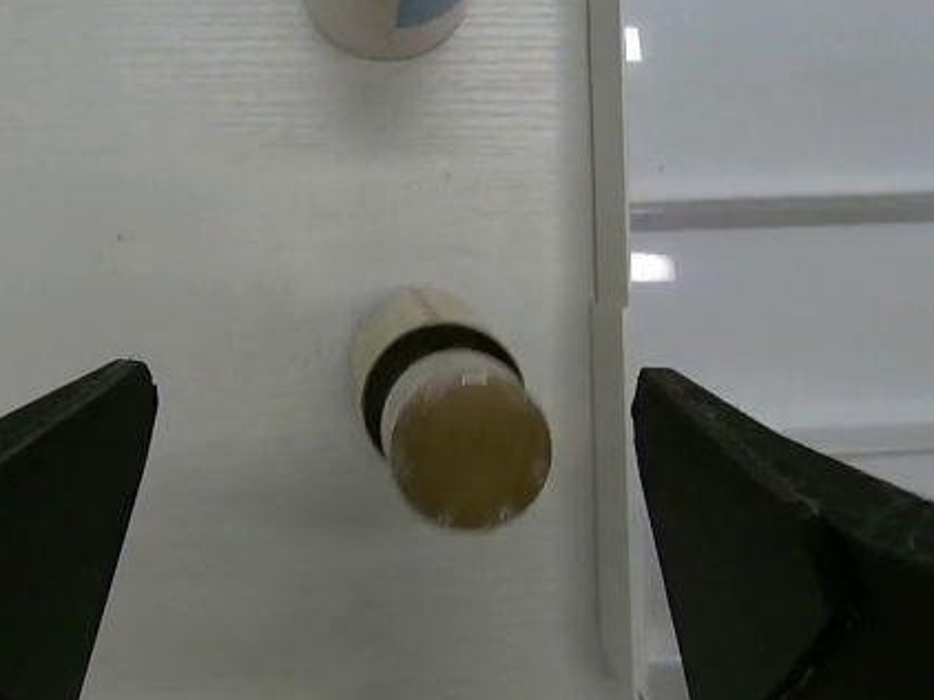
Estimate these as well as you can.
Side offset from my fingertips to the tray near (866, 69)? right 6.2 inches
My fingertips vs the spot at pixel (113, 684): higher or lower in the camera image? higher
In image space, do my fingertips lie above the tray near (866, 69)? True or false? false
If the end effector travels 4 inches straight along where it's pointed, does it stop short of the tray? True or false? true
